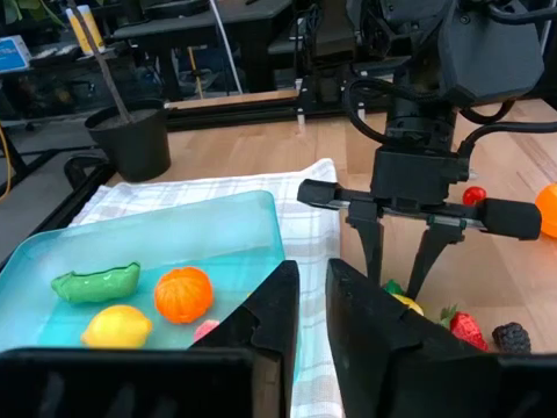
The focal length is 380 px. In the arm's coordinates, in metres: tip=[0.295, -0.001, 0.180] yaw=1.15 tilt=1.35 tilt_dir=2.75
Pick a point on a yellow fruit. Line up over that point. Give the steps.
Yellow fruit: pixel (118, 329)
Spot straight below the gripper: below the image
Gap right in the image ≈ -0.160 m
Gap up in the image ≈ 0.119 m
Image right, in the arm's axes = (cos(yaw), sin(yaw)) = (cos(1.15), sin(1.15)) = (0.408, 0.913)
Image up, in the arm's axes = (-sin(yaw), cos(yaw)) = (-0.913, 0.408)
Move = gap right * image right + gap up * image up = -0.160 * (0.408, 0.913) + 0.119 * (-0.913, 0.408) = (-0.174, -0.098) m
New position = tip + move = (0.295, -0.001) + (-0.174, -0.098) = (0.121, -0.099) m
Length of the move = sqrt((-0.174)^2 + (-0.098)^2) = 0.200 m
Lined up before moving (within 0.02 m)? 0.200 >= 0.02, so no
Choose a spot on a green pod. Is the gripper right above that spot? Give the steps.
Green pod: pixel (101, 286)
Spot straight below the gripper: below the image
Gap right in the image ≈ -0.203 m
Gap up in the image ≈ 0.183 m
Image right, in the arm's axes = (cos(yaw), sin(yaw)) = (cos(1.15), sin(1.15)) = (0.408, 0.913)
Image up, in the arm's axes = (-sin(yaw), cos(yaw)) = (-0.913, 0.408)
Move = gap right * image right + gap up * image up = -0.203 * (0.408, 0.913) + 0.183 * (-0.913, 0.408) = (-0.250, -0.111) m
New position = tip + move = (0.295, -0.001) + (-0.250, -0.111) = (0.045, -0.112) m
Length of the move = sqrt((-0.250)^2 + (-0.111)^2) = 0.274 m
Lined up (within 0.02 m)? 0.274 >= 0.02, so no
